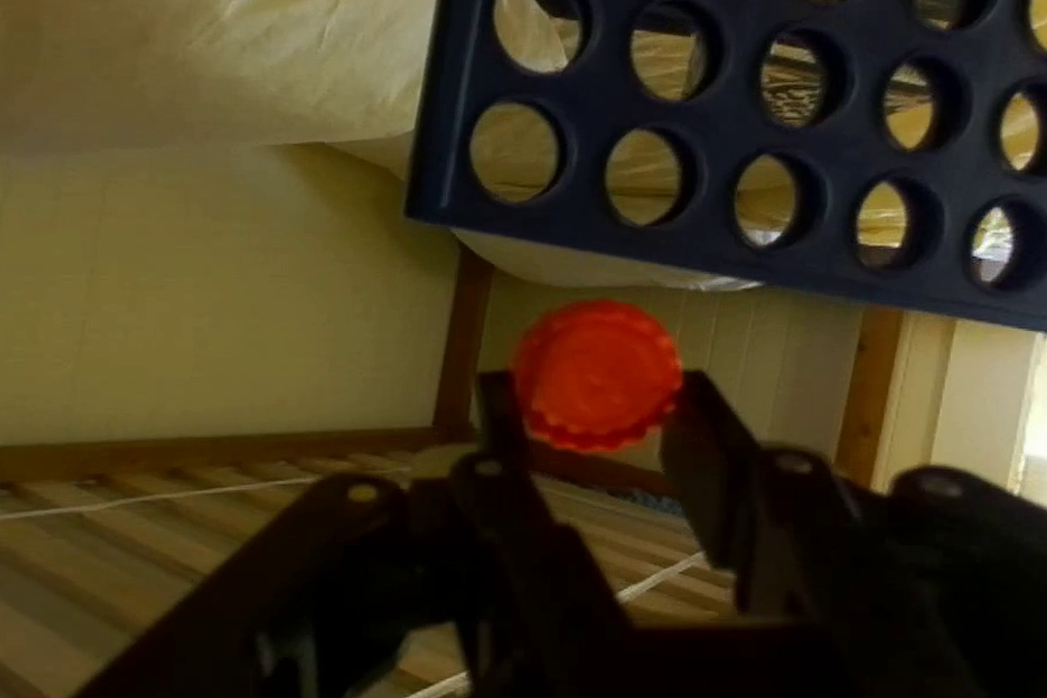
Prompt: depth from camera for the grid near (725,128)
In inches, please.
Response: 8.6 inches.

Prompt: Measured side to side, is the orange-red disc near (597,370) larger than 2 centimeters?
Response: Yes.

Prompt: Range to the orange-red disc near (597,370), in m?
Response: 0.158 meters.

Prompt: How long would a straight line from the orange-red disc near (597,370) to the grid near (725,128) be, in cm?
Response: 9.3 centimeters.

